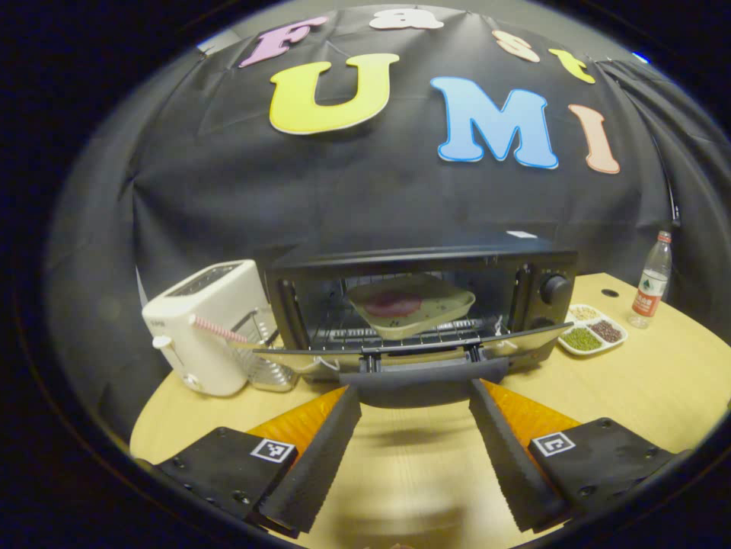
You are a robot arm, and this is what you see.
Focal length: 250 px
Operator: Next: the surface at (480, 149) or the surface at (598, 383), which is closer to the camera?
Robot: The surface at (598, 383).
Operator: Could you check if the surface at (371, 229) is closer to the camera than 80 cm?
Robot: Yes.
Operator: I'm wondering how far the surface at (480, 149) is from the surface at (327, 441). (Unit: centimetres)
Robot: 65.1 cm.
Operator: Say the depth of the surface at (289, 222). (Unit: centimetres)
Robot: 54.1 cm.
